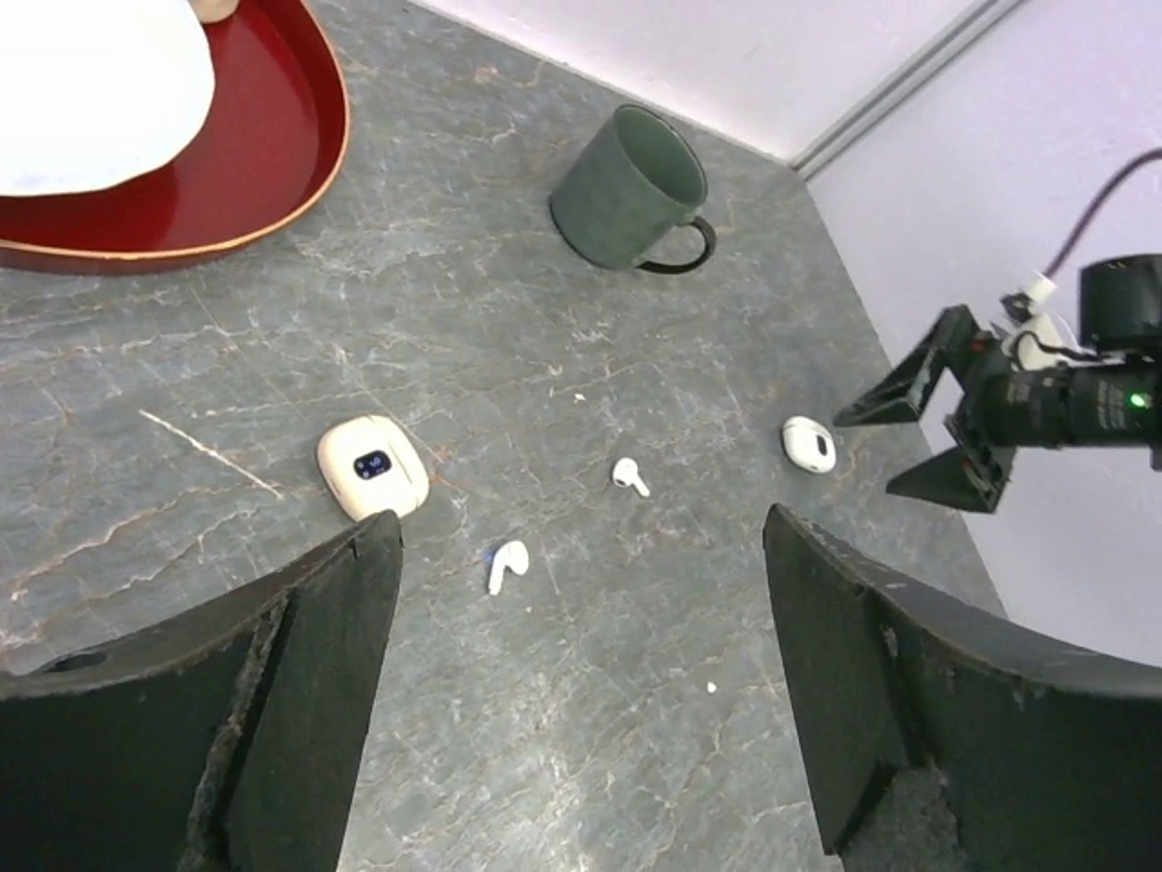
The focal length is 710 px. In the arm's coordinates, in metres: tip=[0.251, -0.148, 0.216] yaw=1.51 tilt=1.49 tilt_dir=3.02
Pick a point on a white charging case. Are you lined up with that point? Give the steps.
White charging case: at (373, 471)
Where the gripper would land, going straight down: (291, 716)
Gap right in the picture ≈ 0.007 m
Gap up in the picture ≈ 0.107 m
Picture right, in the arm's axes = (cos(yaw), sin(yaw)) = (cos(1.51), sin(1.51)) = (0.061, 0.998)
Picture up, in the arm's axes = (-sin(yaw), cos(yaw)) = (-0.998, 0.061)
Move = gap right × picture right + gap up × picture up = 0.007 × (0.061, 0.998) + 0.107 × (-0.998, 0.061) = (-0.106, 0.014) m
New position = tip + move = (0.251, -0.148) + (-0.106, 0.014) = (0.145, -0.134) m
Distance to move = √((-0.106)² + 0.014²) = 0.107 m
Lined up (within 0.02 m)? 0.107 ≥ 0.02, so no
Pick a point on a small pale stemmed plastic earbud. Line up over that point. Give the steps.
Small pale stemmed plastic earbud: at (627, 476)
Where the gripper would land, going straight down: (291, 716)
Gap right in the picture ≈ 0.174 m
Gap up in the picture ≈ 0.169 m
Picture right, in the arm's axes = (cos(yaw), sin(yaw)) = (cos(1.51), sin(1.51)) = (0.061, 0.998)
Picture up, in the arm's axes = (-sin(yaw), cos(yaw)) = (-0.998, 0.061)
Move = gap right × picture right + gap up × picture up = 0.174 × (0.061, 0.998) + 0.169 × (-0.998, 0.061) = (-0.158, 0.184) m
New position = tip + move = (0.251, -0.148) + (-0.158, 0.184) = (0.093, 0.036) m
Distance to move = √((-0.158)² + 0.184²) = 0.243 m
Lined up before moving (within 0.02 m)? 0.243 ≥ 0.02, so no
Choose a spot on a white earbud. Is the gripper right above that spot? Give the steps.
White earbud: at (511, 554)
Where the gripper would land, going straight down: (291, 716)
Gap right in the picture ≈ 0.093 m
Gap up in the picture ≈ 0.093 m
Picture right, in the arm's axes = (cos(yaw), sin(yaw)) = (cos(1.51), sin(1.51)) = (0.061, 0.998)
Picture up, in the arm's axes = (-sin(yaw), cos(yaw)) = (-0.998, 0.061)
Move = gap right × picture right + gap up × picture up = 0.093 × (0.061, 0.998) + 0.093 × (-0.998, 0.061) = (-0.087, 0.098) m
New position = tip + move = (0.251, -0.148) + (-0.087, 0.098) = (0.164, -0.050) m
Distance to move = √((-0.087)² + 0.098²) = 0.131 m
Lined up (within 0.02 m)? 0.131 ≥ 0.02, so no
